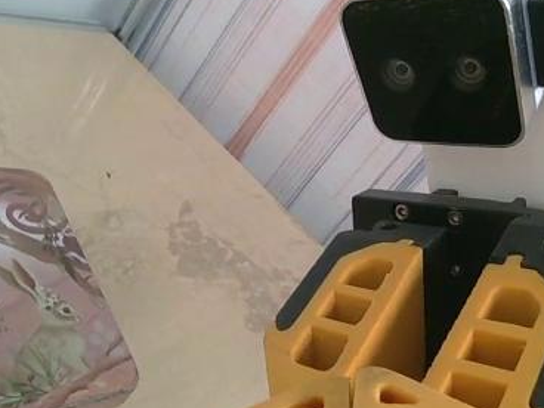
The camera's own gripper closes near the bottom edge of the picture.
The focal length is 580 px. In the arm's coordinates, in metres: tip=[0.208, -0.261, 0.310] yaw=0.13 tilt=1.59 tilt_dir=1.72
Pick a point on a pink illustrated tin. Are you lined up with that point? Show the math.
Pink illustrated tin: at (5, 361)
Going straight down, the gripper lands: below the picture
Gap right in the picture ~ -0.062 m
Gap up in the picture ~ 0.150 m
Picture right, in the arm's axes = (cos(yaw), sin(yaw)) = (cos(0.13), sin(0.13)) = (0.992, 0.130)
Picture up, in the arm's axes = (-sin(yaw), cos(yaw)) = (-0.130, 0.992)
Move = gap right * picture right + gap up * picture up = -0.062 * (0.992, 0.130) + 0.150 * (-0.130, 0.992) = (-0.081, 0.141) m
New position = tip + move = (0.208, -0.261) + (-0.081, 0.141) = (0.127, -0.120) m
Length of the move = sqrt((-0.081)**2 + 0.141**2) = 0.163 m
Lined up (within 0.02 m)? 0.163 >= 0.02, so no
